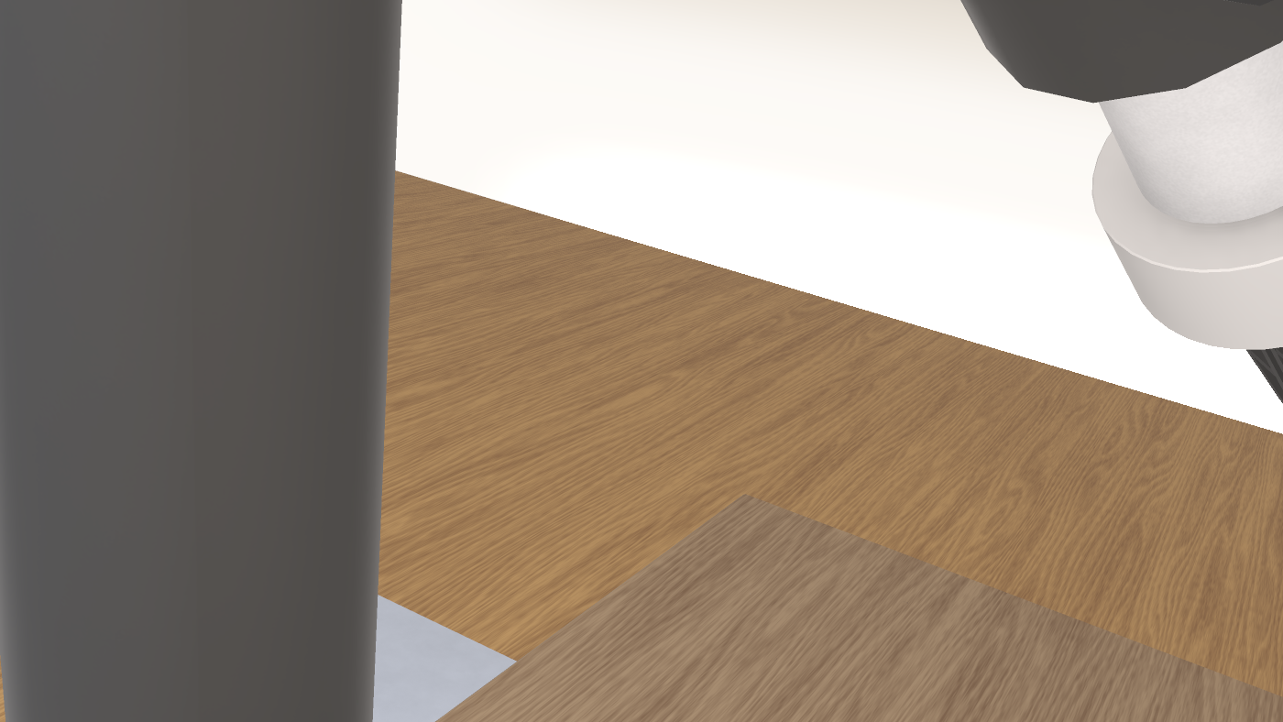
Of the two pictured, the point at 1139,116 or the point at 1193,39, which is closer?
the point at 1193,39

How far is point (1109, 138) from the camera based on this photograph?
13.20 inches

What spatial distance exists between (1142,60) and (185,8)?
174 millimetres

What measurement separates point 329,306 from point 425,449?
8.881ft

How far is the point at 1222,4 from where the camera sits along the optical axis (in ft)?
0.759

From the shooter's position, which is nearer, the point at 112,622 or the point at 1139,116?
the point at 112,622

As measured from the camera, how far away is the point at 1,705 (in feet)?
6.040

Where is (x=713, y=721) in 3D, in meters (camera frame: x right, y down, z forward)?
(0.037, 0.184, 0.643)

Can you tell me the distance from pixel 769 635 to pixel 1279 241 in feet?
1.591

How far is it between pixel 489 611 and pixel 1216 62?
2.150m

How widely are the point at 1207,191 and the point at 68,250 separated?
0.241 meters

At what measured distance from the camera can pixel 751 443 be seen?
3.253 meters

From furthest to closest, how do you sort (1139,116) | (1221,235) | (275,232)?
(1221,235) → (1139,116) → (275,232)

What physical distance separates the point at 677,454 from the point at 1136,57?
2.880 metres

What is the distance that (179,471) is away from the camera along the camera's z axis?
232 mm

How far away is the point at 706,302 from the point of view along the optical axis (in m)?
4.409

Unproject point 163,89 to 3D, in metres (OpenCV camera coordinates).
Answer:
(-0.079, -0.045, 0.208)

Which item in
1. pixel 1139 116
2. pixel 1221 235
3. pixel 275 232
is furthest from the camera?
pixel 1221 235

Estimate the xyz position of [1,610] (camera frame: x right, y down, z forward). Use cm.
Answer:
(-13.2, 5.2, 26.0)

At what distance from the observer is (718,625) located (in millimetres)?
733

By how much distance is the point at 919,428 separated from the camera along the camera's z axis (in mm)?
3564

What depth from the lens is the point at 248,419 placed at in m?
0.235
